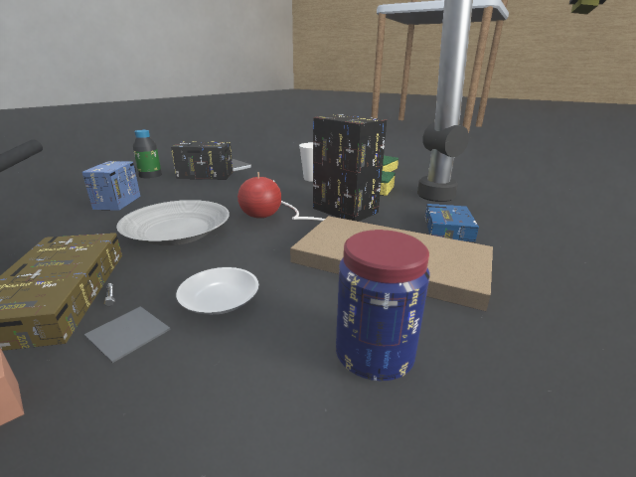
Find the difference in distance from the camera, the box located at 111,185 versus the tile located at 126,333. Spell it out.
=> twenty-eight centimetres
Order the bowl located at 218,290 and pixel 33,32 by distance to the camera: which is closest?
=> the bowl located at 218,290
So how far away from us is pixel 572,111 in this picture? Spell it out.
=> two hundred thirty-two centimetres
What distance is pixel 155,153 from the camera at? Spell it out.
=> eighty-three centimetres
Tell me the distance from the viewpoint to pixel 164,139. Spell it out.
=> one hundred twenty-eight centimetres
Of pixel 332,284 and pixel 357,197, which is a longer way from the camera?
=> pixel 357,197
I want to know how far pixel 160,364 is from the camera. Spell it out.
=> thirty-two centimetres
